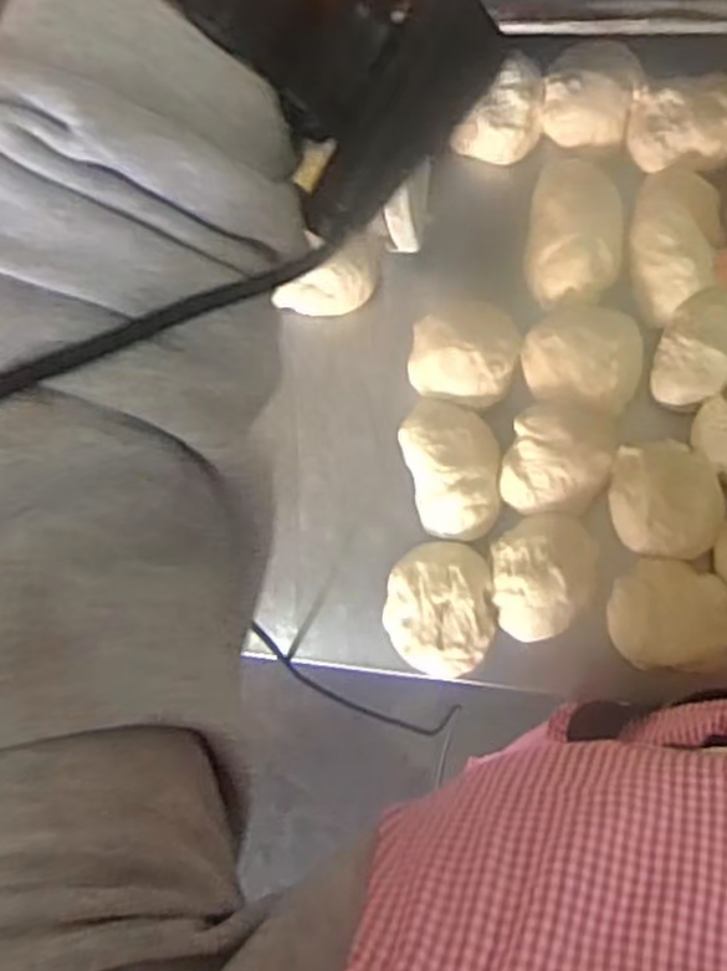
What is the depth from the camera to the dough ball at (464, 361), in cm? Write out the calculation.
Opposite edges: (408, 356), (520, 356)
Physical span across the line of sight ≈ 7.1 cm
Span in pixels = 520 - 408 = 112 px
Focal length ≈ 910 px
Distance from the camera = focal length × physical span / span in pixels = 910 × 7.1 / 112 = 57.7 cm
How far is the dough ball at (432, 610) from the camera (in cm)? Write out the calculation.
Opposite edges: (441, 540), (441, 680)
Physical span across the line of sight ≈ 8.8 cm
Span in pixels = 680 - 540 = 140 px
Distance from the camera = focal length × physical span / span in pixels = 910 × 8.8 / 140 = 57.2 cm
